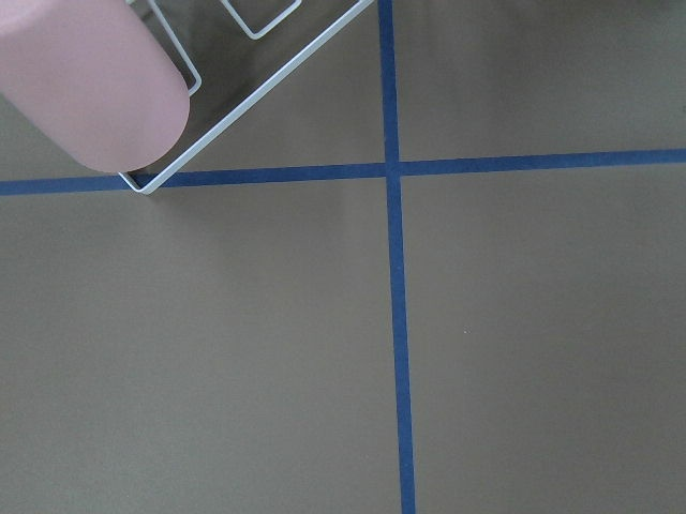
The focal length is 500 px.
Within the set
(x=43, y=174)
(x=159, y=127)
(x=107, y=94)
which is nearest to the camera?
(x=107, y=94)

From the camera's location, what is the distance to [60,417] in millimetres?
343

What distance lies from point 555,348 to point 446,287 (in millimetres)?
87

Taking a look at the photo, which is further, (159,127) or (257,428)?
(257,428)

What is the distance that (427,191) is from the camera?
1.125 ft

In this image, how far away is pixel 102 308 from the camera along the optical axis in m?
0.34

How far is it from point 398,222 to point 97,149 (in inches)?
7.43

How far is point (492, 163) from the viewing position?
34.3cm

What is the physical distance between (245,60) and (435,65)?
0.426 ft

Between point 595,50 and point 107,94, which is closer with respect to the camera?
point 107,94

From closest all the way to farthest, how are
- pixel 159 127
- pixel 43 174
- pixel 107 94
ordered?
pixel 107 94, pixel 159 127, pixel 43 174

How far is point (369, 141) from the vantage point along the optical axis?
343 mm

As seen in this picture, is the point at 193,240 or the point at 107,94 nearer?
the point at 107,94

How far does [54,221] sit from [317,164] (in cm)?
18.5

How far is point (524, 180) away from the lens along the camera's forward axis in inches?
13.51

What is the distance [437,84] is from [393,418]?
9.14 inches

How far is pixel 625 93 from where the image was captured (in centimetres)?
34.3

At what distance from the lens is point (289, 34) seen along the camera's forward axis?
34.1cm

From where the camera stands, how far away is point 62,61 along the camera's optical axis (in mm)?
204

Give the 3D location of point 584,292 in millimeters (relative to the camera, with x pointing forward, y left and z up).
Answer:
(344, -166, -23)

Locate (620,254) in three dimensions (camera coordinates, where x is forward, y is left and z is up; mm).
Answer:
(344, -191, 4)

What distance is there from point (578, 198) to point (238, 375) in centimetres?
26.4

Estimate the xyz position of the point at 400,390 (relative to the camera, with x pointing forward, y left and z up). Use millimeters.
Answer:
(344, -39, -90)
